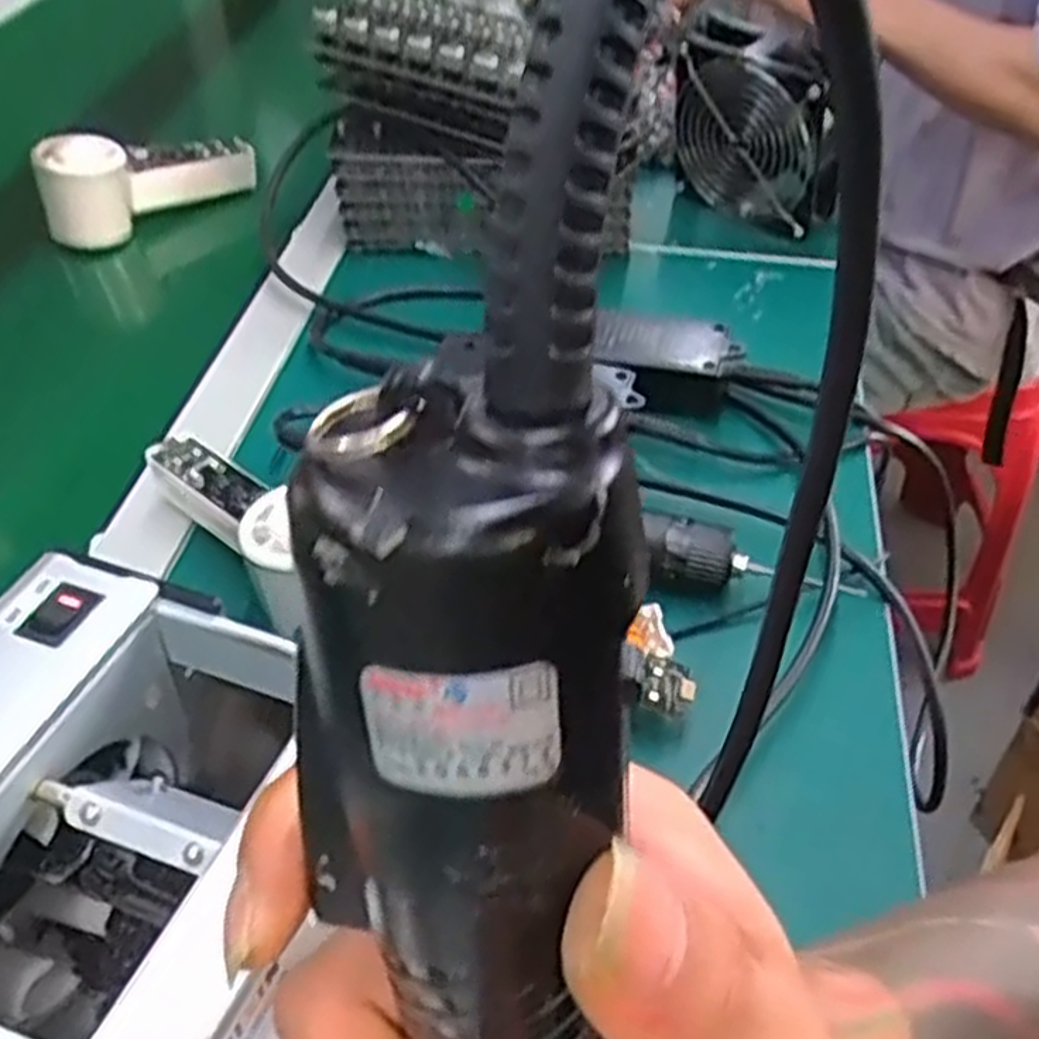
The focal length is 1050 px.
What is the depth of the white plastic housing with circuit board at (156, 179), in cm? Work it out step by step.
Edge pixels: (35, 182), (257, 182)
True size ≈ 15.7 cm
Size in the image = 257 − 35 = 222 px
Distance from the camera = focal length × true size / size in the image = 1050 × 15.7 / 222 = 74.3 cm
